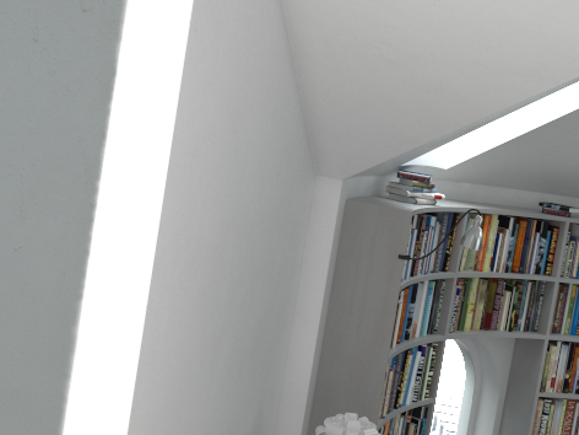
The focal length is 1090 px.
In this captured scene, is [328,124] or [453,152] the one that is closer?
[328,124]

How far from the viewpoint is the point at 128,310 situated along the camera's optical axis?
8.99 ft

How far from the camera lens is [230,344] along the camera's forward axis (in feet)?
12.7

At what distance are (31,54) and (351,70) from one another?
5.30ft

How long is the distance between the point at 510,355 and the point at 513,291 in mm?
633

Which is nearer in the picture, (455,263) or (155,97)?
(155,97)

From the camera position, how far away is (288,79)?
408 centimetres

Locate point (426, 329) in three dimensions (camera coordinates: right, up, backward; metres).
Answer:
(0.80, -0.66, -6.32)

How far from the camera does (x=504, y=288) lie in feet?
22.6

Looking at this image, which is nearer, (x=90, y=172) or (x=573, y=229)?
(x=90, y=172)

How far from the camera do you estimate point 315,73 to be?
4177mm

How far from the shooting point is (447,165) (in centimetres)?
647

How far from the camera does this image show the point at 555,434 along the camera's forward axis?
7062mm

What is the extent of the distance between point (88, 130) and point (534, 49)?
163cm

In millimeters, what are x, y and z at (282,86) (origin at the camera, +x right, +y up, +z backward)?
(-23, 478, -3991)

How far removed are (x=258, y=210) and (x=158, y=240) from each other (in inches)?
48.6

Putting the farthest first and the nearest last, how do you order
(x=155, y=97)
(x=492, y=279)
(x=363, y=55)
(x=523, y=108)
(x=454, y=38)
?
(x=492, y=279), (x=523, y=108), (x=363, y=55), (x=454, y=38), (x=155, y=97)

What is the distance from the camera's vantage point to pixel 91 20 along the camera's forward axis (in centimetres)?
270

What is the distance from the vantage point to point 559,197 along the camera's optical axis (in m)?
7.18

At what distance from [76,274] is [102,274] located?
0.22 ft

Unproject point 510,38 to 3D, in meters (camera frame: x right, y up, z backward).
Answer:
(0.74, 0.60, -3.57)

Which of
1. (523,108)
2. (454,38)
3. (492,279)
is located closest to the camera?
(454,38)

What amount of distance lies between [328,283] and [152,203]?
2774mm
